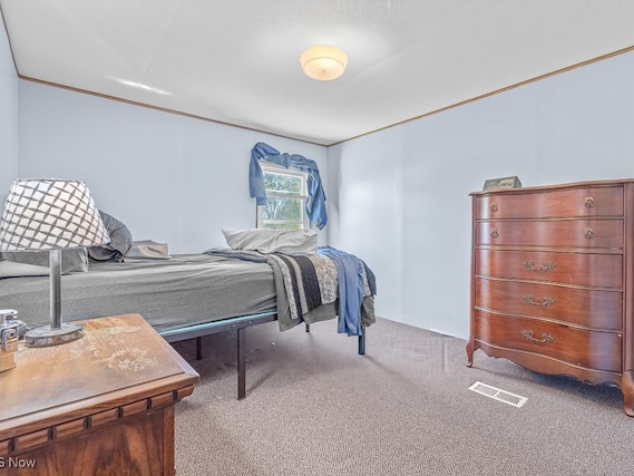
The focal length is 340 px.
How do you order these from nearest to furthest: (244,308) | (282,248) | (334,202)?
(244,308) < (282,248) < (334,202)

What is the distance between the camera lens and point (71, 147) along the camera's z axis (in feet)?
9.81

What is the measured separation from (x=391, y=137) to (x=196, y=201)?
2244 mm

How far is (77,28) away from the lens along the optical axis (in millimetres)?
2097

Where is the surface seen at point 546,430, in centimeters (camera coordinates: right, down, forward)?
(116, 97, 167)

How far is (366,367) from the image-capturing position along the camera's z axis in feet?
8.26

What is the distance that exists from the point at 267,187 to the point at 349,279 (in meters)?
2.10

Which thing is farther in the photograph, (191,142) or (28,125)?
(191,142)

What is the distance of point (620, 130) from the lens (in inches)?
87.3

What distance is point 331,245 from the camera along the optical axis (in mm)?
4706

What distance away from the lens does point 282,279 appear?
2295mm

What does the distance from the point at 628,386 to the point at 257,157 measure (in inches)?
145

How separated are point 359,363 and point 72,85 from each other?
325 centimetres

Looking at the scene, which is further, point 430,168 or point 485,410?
point 430,168

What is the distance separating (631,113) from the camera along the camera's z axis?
2175mm

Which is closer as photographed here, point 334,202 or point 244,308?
point 244,308

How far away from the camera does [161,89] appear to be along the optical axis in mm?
2945

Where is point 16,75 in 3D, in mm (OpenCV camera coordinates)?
(-2231, -1210, 2628)

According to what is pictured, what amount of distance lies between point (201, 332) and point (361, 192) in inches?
111

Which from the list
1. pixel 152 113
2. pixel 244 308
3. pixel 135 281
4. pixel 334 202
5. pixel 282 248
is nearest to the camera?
pixel 135 281

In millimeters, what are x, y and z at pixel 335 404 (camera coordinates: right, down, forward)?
(113, 968, 1984)

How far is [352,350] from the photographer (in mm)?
2863

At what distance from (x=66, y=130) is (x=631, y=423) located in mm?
4394
